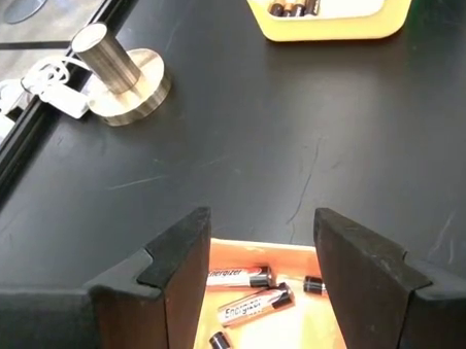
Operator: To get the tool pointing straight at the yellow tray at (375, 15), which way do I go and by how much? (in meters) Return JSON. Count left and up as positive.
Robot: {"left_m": -0.131, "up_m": 0.085}
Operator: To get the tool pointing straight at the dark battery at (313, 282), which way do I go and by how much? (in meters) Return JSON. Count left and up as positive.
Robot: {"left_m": -0.045, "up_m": -0.099}
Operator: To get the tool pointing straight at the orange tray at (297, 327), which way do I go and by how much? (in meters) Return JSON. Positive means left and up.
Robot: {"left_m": -0.034, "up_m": -0.127}
